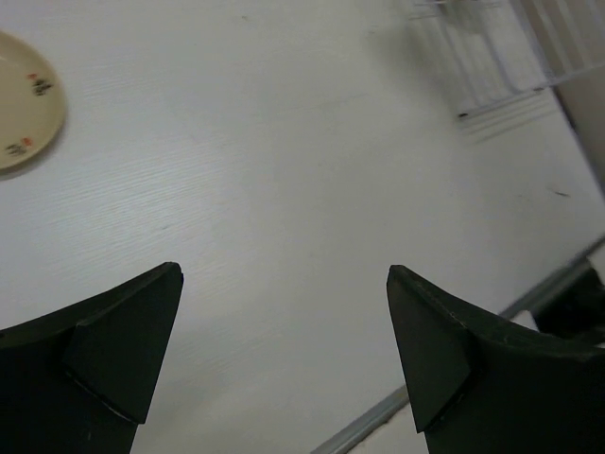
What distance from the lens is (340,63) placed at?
54.1cm

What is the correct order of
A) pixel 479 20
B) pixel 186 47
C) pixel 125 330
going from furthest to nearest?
pixel 479 20, pixel 186 47, pixel 125 330

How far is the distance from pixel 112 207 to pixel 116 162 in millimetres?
50

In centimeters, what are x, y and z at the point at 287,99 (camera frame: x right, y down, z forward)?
(-1.0, -17.4, 49.4)

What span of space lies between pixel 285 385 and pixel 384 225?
0.800 ft

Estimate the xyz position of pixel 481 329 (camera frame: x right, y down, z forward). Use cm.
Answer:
(4.1, 2.2, 8.1)

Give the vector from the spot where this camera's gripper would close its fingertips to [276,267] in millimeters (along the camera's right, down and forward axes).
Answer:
(-17, 26, 291)

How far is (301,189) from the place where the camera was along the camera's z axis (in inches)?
18.65

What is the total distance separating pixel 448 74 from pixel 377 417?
1.801 feet

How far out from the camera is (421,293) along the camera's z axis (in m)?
0.11

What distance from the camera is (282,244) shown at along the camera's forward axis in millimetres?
449

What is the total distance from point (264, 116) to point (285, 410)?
35.3 cm

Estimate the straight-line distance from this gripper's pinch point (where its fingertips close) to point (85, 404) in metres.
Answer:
0.08

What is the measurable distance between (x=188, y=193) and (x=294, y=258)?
5.71 inches

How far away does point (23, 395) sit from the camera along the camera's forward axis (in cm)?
6.6

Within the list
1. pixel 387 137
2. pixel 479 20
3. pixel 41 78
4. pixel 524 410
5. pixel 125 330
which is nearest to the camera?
pixel 524 410

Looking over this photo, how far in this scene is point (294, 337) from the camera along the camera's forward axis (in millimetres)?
431

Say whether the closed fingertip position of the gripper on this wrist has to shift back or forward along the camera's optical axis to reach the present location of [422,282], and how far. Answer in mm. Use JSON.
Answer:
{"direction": "back", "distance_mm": 31}

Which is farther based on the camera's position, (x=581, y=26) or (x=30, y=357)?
(x=581, y=26)

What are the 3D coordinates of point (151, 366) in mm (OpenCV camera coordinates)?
(-48, 45, 123)

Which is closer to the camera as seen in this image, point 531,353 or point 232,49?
point 531,353

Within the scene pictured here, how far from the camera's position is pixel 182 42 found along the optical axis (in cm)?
45.4

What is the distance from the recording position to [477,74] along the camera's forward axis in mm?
657

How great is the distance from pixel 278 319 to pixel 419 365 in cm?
32.8

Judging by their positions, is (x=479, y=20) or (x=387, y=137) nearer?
(x=387, y=137)

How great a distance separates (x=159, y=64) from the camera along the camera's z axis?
43.6 centimetres

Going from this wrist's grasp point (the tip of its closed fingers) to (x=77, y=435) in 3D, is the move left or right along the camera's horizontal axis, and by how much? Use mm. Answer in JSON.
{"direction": "left", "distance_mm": 44}
